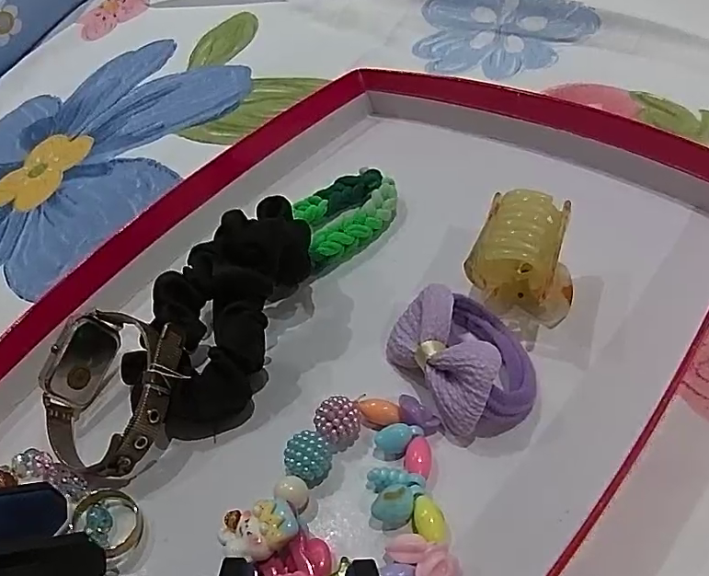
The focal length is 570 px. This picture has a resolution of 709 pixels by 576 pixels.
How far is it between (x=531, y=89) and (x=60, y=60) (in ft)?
1.35

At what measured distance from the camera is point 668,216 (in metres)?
0.20

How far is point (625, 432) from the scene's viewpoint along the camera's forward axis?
142 mm

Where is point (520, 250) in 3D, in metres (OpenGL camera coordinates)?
(0.049, 0.013, -0.165)

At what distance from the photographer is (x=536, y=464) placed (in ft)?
0.46

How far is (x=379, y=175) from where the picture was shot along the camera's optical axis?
9.27 inches

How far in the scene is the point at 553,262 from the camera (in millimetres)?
164

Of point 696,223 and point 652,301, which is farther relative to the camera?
point 696,223

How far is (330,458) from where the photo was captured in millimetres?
152

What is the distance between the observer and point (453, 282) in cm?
19.8

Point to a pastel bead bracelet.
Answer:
(397, 478)

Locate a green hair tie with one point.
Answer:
(353, 212)

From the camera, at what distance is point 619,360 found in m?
0.16

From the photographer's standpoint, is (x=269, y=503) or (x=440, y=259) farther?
(x=440, y=259)

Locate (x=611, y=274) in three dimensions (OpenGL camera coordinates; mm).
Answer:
(90, 9, -186)

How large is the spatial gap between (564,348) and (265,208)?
4.42 inches

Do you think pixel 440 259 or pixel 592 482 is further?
pixel 440 259

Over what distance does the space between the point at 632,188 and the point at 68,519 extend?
0.25 m

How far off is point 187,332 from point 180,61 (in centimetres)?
27.6
